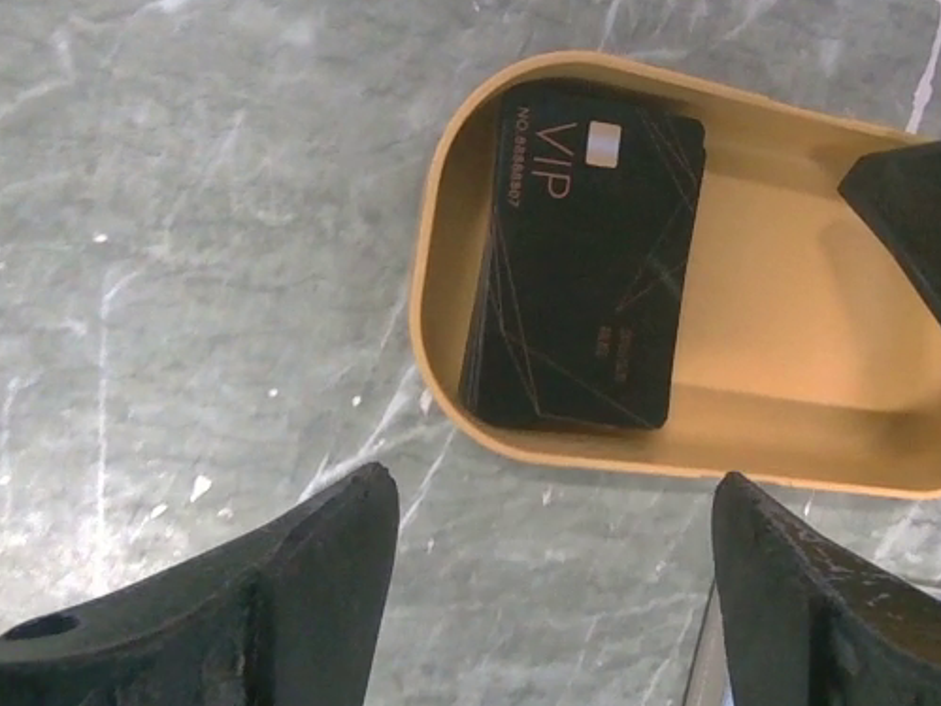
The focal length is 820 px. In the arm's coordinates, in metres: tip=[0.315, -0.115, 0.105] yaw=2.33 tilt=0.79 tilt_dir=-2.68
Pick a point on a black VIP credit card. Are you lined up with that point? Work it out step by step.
Black VIP credit card: at (602, 157)
Going straight down, the gripper lands at: (486, 412)
Error right in the picture ≈ 0.031 m
Error up in the picture ≈ 0.067 m
Picture right, in the arm's axes = (cos(yaw), sin(yaw)) = (cos(2.33), sin(2.33)) = (-0.688, 0.725)
Picture up, in the arm's axes = (-sin(yaw), cos(yaw)) = (-0.725, -0.688)
Move = error right × picture right + error up × picture up = 0.031 × (-0.688, 0.725) + 0.067 × (-0.725, -0.688) = (-0.070, -0.024) m
Goal = tip + move = (0.315, -0.115) + (-0.070, -0.024) = (0.245, -0.139) m
Distance to move = √((-0.070)² + (-0.024)²) = 0.074 m
Lined up (within 0.02 m)? 0.074 ≥ 0.02, so no
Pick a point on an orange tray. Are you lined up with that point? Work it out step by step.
Orange tray: at (830, 399)
Going straight down, the gripper lands at: (486, 412)
Error right in the picture ≈ 0.120 m
Error up in the picture ≈ -0.004 m
Picture right, in the arm's axes = (cos(yaw), sin(yaw)) = (cos(2.33), sin(2.33)) = (-0.688, 0.725)
Picture up, in the arm's axes = (-sin(yaw), cos(yaw)) = (-0.725, -0.688)
Move = error right × picture right + error up × picture up = 0.120 × (-0.688, 0.725) + (-0.004) × (-0.725, -0.688) = (-0.080, 0.090) m
Goal = tip + move = (0.315, -0.115) + (-0.080, 0.090) = (0.235, -0.025) m
Distance to move = √((-0.080)² + 0.090²) = 0.120 m
Lined up (within 0.02 m)? 0.120 ≥ 0.02, so no
